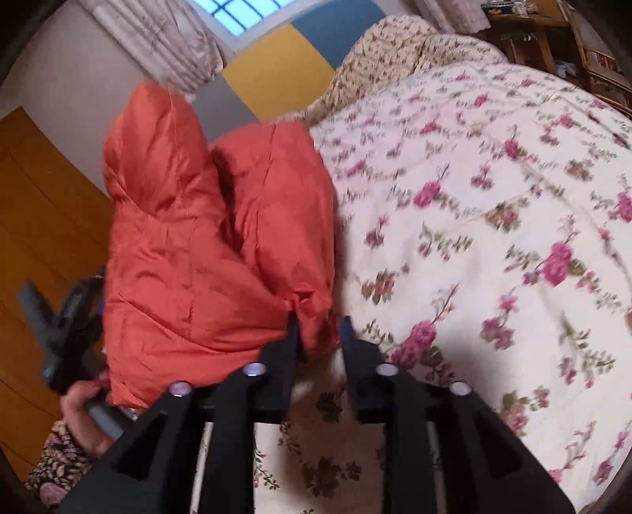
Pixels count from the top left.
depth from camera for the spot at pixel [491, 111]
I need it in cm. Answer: Around 21 centimetres.
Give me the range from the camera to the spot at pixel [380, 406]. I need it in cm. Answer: It's 6 centimetres away.
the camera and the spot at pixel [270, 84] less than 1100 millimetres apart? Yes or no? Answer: Yes
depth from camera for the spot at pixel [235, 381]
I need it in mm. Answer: It's about 71 millimetres away.
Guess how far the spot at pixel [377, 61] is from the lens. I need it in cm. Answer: 70 centimetres.
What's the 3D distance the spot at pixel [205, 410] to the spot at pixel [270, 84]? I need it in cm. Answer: I'd say 108 centimetres.
